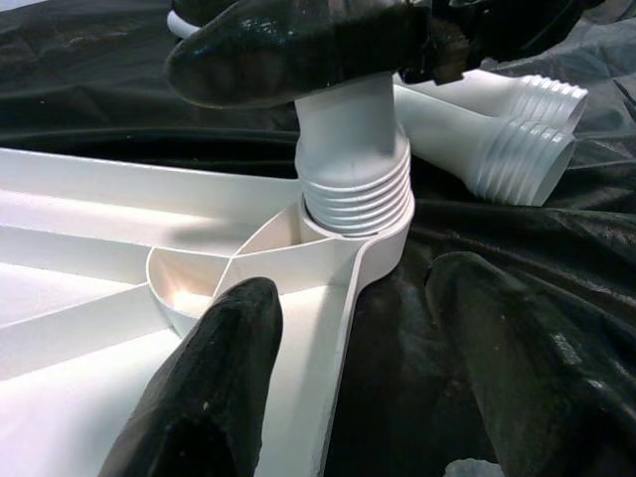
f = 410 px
The surface at (594, 187) farther than the surface at (112, 263) by in centimetres? Digits only.
5.5
I need to know: is the surface at (238, 333) nearer the camera than the surface at (586, 215) is?
yes
The surface at (498, 80) is how far from the camera in centimetres? Digits only.
23.7
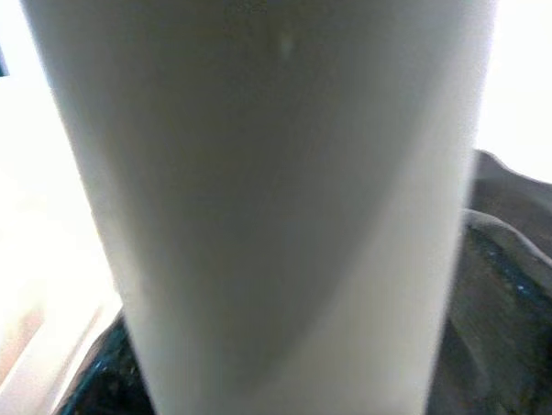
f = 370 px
The surface at (503, 400) is how far from the camera in centimetres? Digits only.
6.3
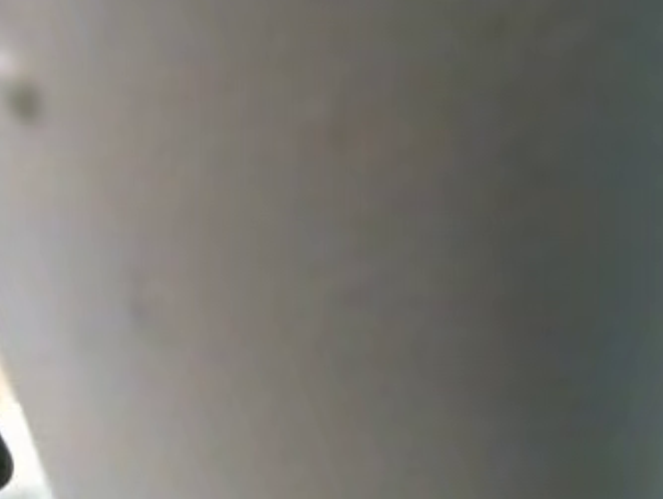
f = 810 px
The surface at (302, 80) is how far from the camera in centimetres? Digits only.
3.8
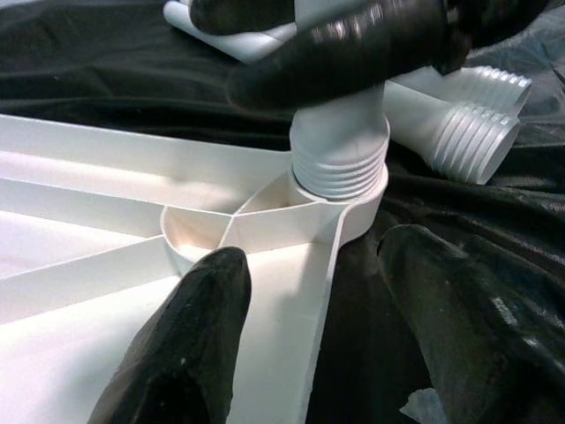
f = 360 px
The surface at (234, 186) is how far from the camera in centimetres? Digits only.
22.1
